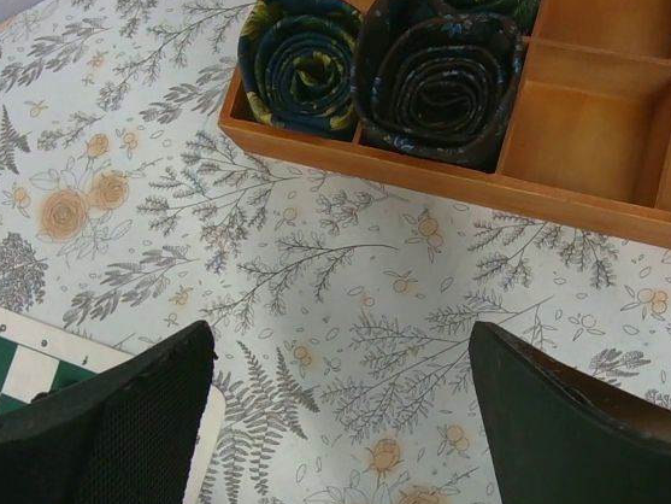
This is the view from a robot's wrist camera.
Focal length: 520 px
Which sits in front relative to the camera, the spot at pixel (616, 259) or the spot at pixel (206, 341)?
spot at pixel (206, 341)
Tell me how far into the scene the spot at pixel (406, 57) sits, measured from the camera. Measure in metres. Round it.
0.31
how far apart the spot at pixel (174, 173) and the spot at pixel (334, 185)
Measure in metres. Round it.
0.12
